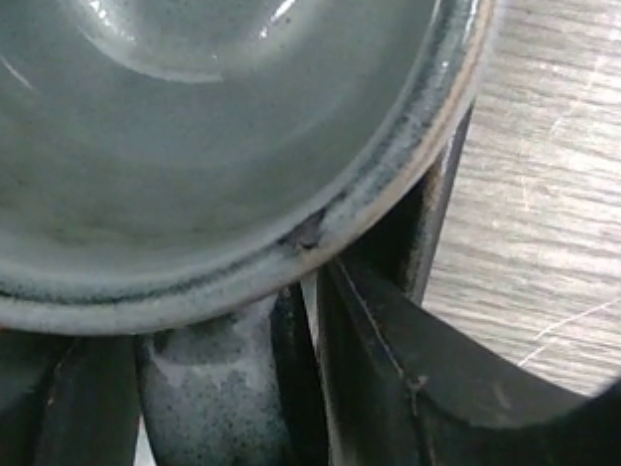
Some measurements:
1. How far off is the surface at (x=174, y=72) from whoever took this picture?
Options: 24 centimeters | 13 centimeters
13 centimeters
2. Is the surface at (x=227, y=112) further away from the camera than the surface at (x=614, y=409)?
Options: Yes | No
Yes
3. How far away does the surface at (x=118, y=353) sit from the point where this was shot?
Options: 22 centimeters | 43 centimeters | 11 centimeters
11 centimeters
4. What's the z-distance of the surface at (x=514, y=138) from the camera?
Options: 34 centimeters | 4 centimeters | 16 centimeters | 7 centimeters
16 centimeters
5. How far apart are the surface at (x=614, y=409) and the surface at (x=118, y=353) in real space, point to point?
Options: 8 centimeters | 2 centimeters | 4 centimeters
8 centimeters
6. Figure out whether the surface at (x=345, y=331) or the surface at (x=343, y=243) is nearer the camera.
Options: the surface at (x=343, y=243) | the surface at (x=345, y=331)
the surface at (x=343, y=243)
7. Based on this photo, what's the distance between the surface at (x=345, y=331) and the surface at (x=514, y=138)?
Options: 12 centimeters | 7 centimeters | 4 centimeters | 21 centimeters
7 centimeters
